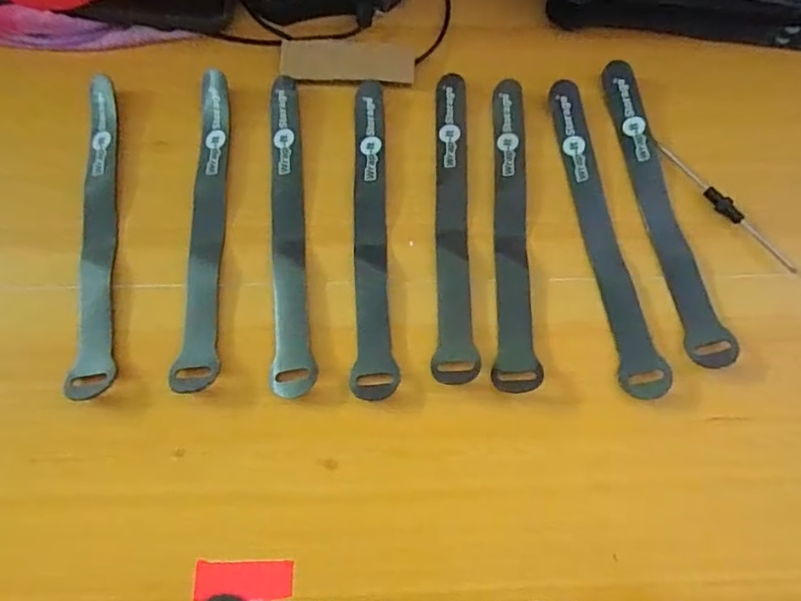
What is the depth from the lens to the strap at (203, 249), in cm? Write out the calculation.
Edges: (224, 74), (187, 392)
Actual span across the line of sight ~ 18.6 cm
Apparent span = sqrt((224 - 187)**2 + (392 - 74)**2) = 320 px
Focal length ~ 560 px
Depth = focal length * actual span / apparent span = 560 * 18.6 / 320 = 32.5 cm
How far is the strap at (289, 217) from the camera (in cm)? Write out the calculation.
Edges: (294, 80), (294, 398)
Actual span across the line of sight ~ 18.7 cm
Apparent span = 398 - 80 = 318 px
Depth = focal length * actual span / apparent span = 560 * 18.7 / 318 = 32.9 cm
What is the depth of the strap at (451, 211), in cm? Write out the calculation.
Edges: (455, 74), (455, 385)
Actual span across the line of sight ~ 18.4 cm
Apparent span = 385 - 74 = 311 px
Depth = focal length * actual span / apparent span = 560 * 18.4 / 311 = 33.1 cm
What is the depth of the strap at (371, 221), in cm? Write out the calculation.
Edges: (375, 82), (375, 401)
Actual span across the line of sight ~ 18.7 cm
Apparent span = 401 - 82 = 319 px
Depth = focal length * actual span / apparent span = 560 * 18.7 / 319 = 32.8 cm
